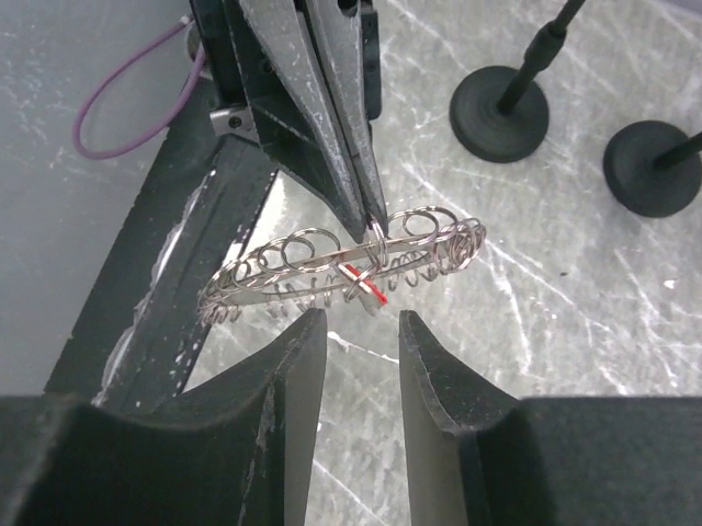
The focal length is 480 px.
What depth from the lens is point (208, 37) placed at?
0.618 ft

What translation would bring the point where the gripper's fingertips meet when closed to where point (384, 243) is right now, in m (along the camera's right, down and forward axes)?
(0.009, -0.025, 0.020)

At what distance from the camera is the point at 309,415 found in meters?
0.116

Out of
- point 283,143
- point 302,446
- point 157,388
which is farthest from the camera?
point 157,388

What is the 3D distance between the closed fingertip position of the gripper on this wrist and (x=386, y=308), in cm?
33.7

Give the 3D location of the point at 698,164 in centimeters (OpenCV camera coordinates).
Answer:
(38.0, -10.7, 49.5)

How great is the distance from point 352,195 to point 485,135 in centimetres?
38.1

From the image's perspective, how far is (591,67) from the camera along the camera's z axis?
0.532m

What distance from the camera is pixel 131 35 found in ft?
1.714

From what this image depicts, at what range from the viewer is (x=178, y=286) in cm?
48.0

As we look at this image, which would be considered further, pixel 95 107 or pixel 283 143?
pixel 95 107

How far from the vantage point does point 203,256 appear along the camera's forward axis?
0.486 metres

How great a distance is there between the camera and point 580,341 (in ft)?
1.578

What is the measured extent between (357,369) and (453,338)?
10.3 cm

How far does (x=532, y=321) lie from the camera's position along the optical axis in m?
0.484

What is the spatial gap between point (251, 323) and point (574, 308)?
0.333 m

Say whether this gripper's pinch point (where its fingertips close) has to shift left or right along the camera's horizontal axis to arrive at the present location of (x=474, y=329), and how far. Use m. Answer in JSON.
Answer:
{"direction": "right", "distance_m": 0.124}

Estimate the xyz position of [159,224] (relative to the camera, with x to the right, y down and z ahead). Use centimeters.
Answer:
(-19.2, -3.9, 48.8)

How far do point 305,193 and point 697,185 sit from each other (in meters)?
0.424

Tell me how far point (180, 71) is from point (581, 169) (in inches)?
17.68

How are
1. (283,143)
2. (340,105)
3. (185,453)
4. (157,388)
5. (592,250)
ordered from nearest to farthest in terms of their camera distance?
(185,453) < (340,105) < (283,143) < (157,388) < (592,250)

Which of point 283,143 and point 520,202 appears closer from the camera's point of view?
point 283,143

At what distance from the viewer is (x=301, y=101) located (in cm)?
16.4

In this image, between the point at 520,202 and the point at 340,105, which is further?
the point at 520,202

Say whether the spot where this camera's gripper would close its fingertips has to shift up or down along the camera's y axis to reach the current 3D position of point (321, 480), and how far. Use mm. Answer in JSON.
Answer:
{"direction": "down", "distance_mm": 190}

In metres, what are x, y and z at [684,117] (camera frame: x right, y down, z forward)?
(0.386, -0.168, 0.524)

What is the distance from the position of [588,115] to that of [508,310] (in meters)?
0.244
